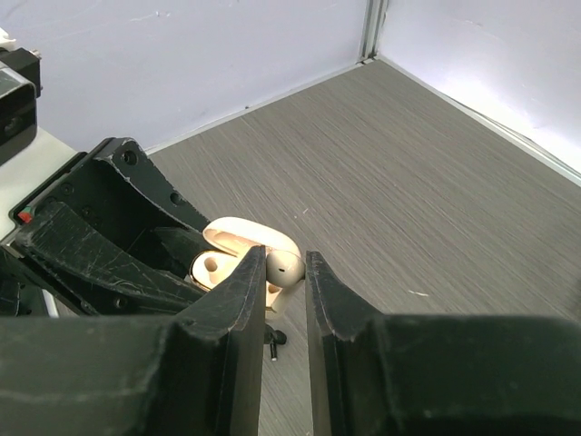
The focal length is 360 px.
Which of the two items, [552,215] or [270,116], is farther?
[270,116]

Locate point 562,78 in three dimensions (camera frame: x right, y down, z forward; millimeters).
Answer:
(408, -210, 531)

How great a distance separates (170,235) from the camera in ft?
0.650

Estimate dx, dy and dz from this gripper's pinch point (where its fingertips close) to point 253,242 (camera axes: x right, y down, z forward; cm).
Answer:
(-1.6, -0.6, 2.6)

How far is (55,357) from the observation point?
0.031m

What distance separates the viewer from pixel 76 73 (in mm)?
507

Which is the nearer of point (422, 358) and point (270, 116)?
point (422, 358)

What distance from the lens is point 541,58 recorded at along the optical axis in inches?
21.36

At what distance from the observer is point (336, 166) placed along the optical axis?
0.560 meters

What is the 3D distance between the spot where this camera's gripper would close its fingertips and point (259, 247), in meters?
0.012

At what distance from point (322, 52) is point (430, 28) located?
21.2cm

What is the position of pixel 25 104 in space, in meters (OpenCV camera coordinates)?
(-0.108, -0.046, 0.143)

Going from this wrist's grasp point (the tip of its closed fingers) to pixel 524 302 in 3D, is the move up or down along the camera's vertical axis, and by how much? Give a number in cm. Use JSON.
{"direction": "down", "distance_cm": 8.4}

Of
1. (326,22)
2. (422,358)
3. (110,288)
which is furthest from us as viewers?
(326,22)

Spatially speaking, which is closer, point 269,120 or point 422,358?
point 422,358

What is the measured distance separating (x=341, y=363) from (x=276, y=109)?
63.9cm

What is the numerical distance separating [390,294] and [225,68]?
479mm

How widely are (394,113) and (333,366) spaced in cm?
64.9

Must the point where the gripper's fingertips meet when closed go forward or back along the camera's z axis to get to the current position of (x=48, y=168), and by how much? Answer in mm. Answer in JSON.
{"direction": "forward", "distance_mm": 21}

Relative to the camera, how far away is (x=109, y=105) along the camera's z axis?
1.852 feet

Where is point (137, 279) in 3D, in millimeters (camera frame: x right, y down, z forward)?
(-73, 29, 166)

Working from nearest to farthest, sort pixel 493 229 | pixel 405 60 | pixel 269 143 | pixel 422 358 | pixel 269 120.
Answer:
pixel 422 358 < pixel 493 229 < pixel 269 143 < pixel 269 120 < pixel 405 60

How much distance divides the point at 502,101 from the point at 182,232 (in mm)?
648

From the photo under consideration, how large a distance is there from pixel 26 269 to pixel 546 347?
19.7cm

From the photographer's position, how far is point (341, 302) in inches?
3.50

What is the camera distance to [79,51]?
49.1cm

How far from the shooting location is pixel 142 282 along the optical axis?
0.548 feet
